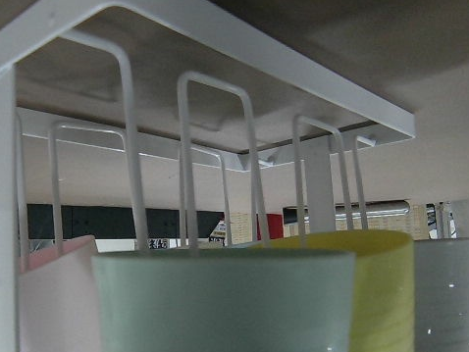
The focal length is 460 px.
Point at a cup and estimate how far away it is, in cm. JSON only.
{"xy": [227, 341], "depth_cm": 10.0}
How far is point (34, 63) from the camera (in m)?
0.184
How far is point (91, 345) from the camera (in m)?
0.191
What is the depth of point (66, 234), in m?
0.633
